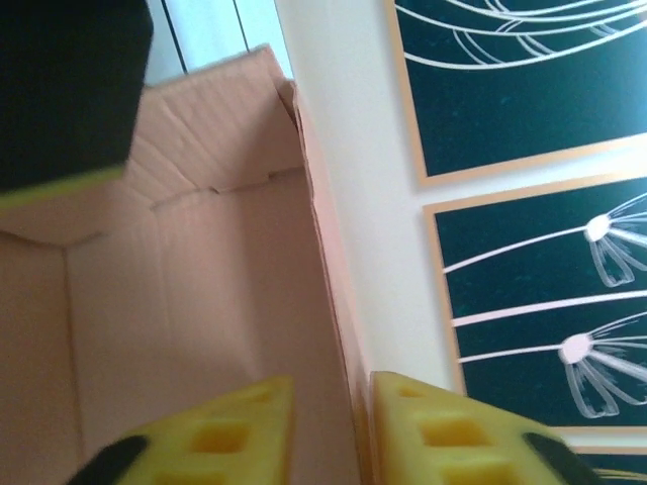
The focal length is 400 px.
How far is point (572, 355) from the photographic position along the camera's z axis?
477mm

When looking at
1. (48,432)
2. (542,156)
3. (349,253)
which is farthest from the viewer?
(349,253)

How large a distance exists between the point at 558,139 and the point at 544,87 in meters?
0.055

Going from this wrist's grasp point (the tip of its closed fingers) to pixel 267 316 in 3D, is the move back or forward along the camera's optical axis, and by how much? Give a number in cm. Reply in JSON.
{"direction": "forward", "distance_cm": 5.4}

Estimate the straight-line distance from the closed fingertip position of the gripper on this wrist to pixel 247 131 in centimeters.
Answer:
8.5

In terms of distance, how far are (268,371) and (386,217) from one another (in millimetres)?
358

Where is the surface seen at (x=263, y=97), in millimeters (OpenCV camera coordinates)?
(-18, -45, 119)

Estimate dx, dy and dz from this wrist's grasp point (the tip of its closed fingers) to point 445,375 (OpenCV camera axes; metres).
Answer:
(0.159, 0.136, 0.433)

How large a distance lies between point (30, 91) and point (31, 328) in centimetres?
9.5

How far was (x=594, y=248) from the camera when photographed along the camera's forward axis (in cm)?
43.2

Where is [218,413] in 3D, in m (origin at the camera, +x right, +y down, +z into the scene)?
(-0.019, 0.030, 0.072)

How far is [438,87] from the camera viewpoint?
41.8cm

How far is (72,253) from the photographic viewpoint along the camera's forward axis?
0.145m

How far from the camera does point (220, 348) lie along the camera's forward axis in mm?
144

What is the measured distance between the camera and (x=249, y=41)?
1.071 ft

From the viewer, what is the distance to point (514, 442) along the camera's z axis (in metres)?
0.060

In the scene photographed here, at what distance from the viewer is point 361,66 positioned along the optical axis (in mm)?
429

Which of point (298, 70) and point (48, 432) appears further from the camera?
point (298, 70)

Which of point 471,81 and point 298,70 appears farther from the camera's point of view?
point 298,70

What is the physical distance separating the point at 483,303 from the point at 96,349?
0.441 metres

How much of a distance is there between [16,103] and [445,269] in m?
0.465

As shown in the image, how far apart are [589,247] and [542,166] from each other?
0.346ft

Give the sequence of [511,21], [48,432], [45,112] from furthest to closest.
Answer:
[511,21] > [48,432] > [45,112]

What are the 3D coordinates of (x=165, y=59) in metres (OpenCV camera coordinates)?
(-0.088, -0.104, 0.220)

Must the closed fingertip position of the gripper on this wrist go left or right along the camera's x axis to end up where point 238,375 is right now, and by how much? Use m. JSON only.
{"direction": "left", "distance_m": 0.032}

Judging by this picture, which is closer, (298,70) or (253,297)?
(253,297)

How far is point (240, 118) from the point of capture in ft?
0.411
